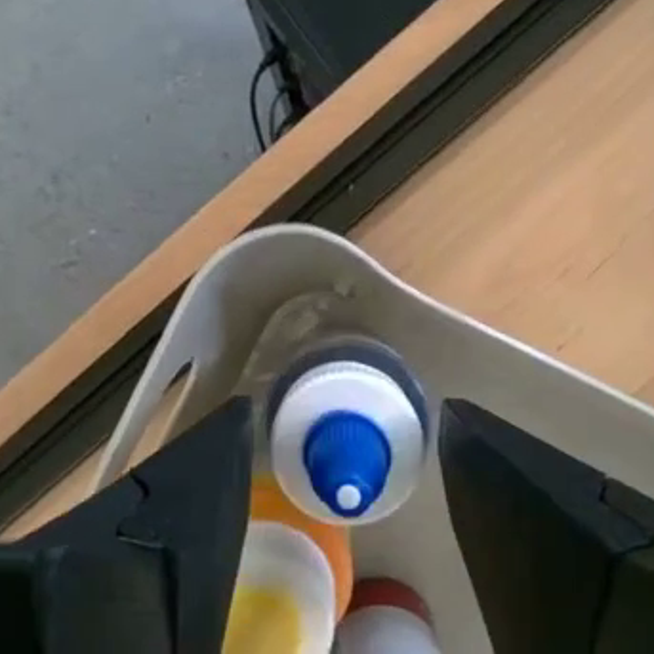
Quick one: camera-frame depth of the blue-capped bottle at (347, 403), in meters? 0.100
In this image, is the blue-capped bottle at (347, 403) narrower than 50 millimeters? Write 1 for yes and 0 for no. 1
